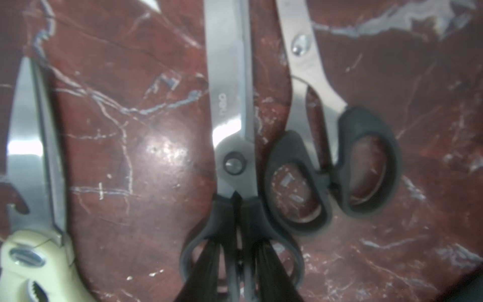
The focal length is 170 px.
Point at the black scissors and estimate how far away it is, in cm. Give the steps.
Location: (240, 214)
Edges: (214, 148), (400, 165)
Size in the image = √((400 - 214)² + (165 - 148)²) = 187 px
Real size ≈ 8.2 cm
Distance = focal length · real size / size in the image = 170 · 8.2 / 187 = 7.5 cm
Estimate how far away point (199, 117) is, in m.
0.070
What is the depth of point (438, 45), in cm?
6.2
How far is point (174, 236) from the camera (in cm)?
9.3
